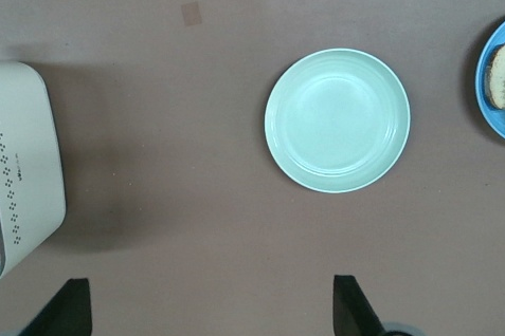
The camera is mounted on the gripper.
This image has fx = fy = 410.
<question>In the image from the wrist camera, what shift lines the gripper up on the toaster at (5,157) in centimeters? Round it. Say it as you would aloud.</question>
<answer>Twenty-four centimetres left, one centimetre up.</answer>
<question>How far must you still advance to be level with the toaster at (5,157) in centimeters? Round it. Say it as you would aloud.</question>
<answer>Twenty-eight centimetres.</answer>
